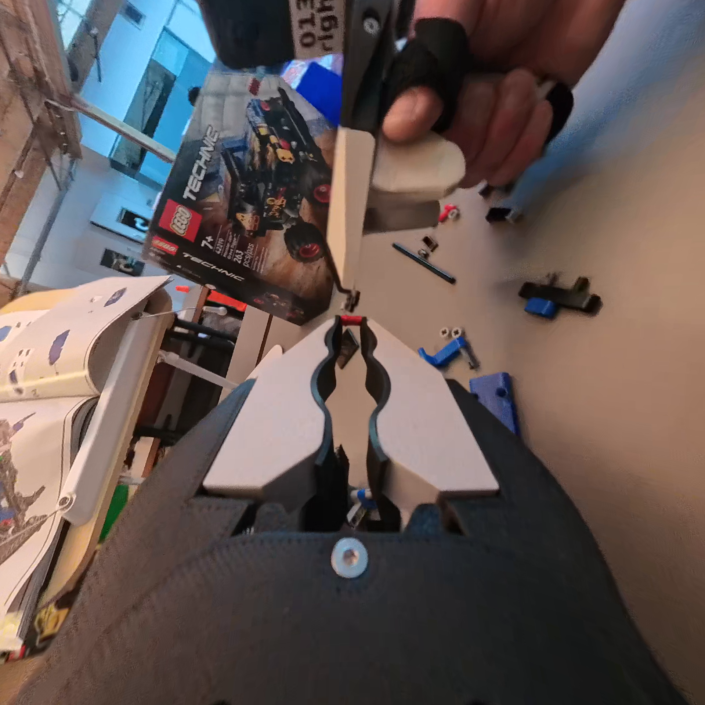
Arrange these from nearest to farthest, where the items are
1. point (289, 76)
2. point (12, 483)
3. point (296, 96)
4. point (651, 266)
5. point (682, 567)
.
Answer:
point (682, 567) < point (651, 266) < point (12, 483) < point (296, 96) < point (289, 76)

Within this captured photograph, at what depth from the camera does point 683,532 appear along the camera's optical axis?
0.107 meters

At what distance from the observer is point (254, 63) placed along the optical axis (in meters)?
0.174

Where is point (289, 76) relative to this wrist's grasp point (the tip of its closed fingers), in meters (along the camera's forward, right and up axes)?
(0.335, -0.104, 0.439)

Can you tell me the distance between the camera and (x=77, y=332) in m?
0.297

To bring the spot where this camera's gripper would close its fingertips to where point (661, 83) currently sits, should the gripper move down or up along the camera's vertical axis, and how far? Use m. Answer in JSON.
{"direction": "up", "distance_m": 0.123}

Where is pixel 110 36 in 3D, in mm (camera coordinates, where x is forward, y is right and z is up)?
(4644, -3802, 4961)

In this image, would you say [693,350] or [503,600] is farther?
[693,350]

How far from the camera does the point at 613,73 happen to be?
173mm

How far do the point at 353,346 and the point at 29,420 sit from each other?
0.981 ft

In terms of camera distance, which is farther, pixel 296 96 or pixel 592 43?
pixel 296 96

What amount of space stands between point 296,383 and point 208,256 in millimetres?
244

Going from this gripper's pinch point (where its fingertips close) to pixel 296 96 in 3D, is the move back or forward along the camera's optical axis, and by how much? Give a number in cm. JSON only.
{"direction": "forward", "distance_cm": 21.5}

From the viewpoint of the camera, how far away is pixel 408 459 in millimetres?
69

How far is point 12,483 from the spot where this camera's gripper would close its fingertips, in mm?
325

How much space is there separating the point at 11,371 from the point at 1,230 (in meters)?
6.944

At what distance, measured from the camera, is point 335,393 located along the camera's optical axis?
0.298 meters

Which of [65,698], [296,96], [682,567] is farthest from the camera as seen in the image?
[296,96]

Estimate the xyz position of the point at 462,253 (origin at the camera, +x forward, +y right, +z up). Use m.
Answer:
(0.222, 0.082, 0.074)

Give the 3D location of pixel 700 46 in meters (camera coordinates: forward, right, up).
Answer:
(0.143, 0.169, 0.148)

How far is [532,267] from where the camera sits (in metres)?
0.178

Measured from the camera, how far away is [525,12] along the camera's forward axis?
126 mm

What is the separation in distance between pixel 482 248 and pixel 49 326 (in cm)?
43.7

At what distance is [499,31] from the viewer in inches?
5.11

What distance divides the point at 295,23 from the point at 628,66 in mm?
188

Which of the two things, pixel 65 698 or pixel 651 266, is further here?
pixel 651 266

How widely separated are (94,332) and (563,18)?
15.88 inches
